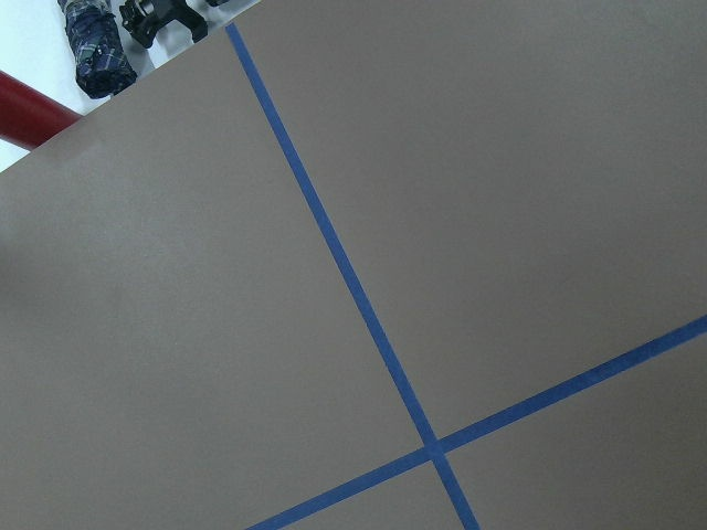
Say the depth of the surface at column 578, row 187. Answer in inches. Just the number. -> 14.5
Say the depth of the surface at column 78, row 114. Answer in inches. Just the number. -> 23.3
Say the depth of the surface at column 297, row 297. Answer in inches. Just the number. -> 16.1
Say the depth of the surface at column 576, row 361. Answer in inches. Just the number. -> 13.9
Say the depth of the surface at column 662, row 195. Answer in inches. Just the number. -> 13.9
